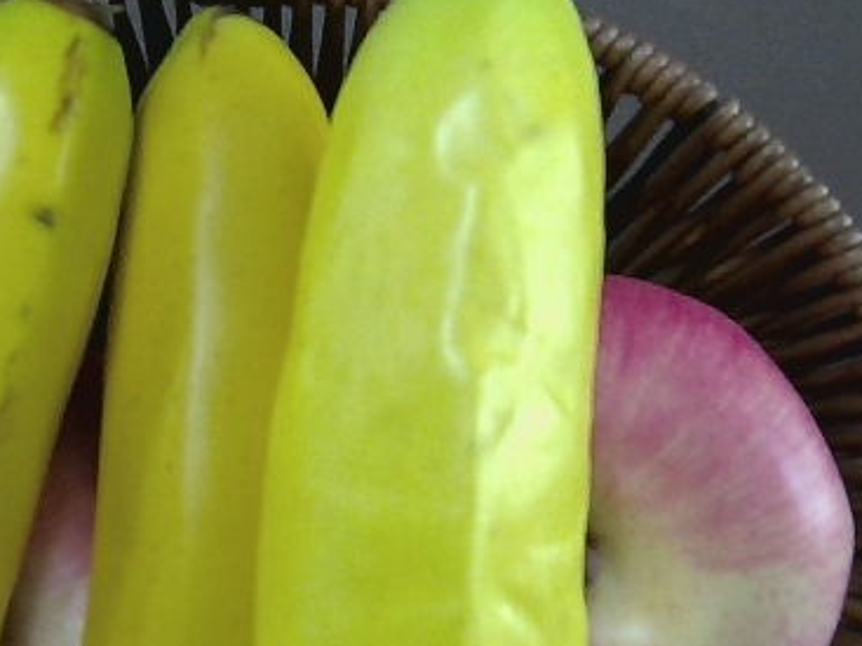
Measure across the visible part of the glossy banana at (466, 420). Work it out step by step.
Physical span ~ 3.7 cm
Edge pixels: (276, 419), (588, 422)
Apparent span = sqrt((588 - 276)**2 + (422 - 419)**2) = 312 px
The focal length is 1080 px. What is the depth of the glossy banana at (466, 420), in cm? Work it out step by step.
Depth = focal length * physical span / apparent span = 1080 * 3.7 / 312 = 12.8 cm
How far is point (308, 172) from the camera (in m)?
0.155
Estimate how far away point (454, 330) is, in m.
0.121
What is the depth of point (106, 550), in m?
0.152
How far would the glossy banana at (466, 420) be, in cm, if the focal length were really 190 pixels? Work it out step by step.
Depth = focal length * physical span / apparent span = 190 * 3.7 / 312 = 2.3 cm
